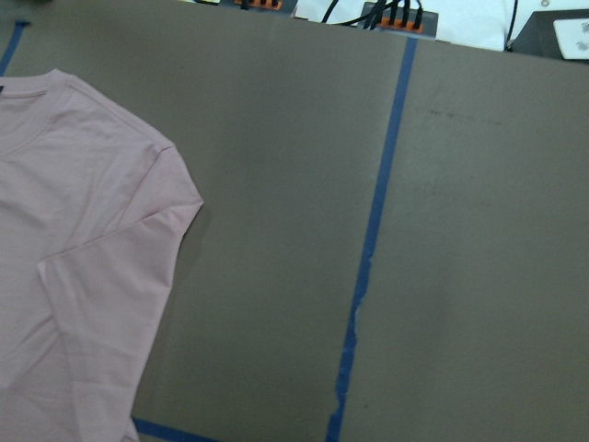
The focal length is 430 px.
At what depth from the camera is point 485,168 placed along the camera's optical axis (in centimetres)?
38.0

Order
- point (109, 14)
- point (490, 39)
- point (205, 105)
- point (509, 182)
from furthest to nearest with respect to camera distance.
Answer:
point (490, 39) → point (109, 14) → point (205, 105) → point (509, 182)

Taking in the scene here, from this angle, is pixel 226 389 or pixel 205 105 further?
pixel 205 105

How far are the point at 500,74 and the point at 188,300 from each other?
1.167ft

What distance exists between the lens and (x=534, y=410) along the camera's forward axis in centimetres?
32.7

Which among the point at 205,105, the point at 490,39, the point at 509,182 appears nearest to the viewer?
the point at 509,182

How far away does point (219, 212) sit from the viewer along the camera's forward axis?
38.3 cm

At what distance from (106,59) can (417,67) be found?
1.019 ft

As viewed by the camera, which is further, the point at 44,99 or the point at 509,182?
the point at 44,99

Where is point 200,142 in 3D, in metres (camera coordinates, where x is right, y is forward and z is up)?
(-0.090, 0.402, 0.073)

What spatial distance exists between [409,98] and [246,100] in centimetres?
15.6

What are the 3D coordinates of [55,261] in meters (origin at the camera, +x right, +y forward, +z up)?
(-0.213, 0.378, -0.038)

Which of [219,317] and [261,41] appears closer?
[219,317]

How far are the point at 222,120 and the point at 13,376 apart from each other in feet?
0.934

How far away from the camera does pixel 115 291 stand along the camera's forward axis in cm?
36.7

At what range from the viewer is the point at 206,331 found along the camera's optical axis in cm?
35.6

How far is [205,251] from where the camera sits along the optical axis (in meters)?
0.374

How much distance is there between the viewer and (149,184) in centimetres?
39.1

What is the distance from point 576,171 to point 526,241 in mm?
81

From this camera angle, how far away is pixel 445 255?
362 mm

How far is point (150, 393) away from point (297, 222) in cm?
18.6

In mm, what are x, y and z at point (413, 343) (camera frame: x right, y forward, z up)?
(96, 345, -101)

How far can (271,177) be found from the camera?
38.9 cm
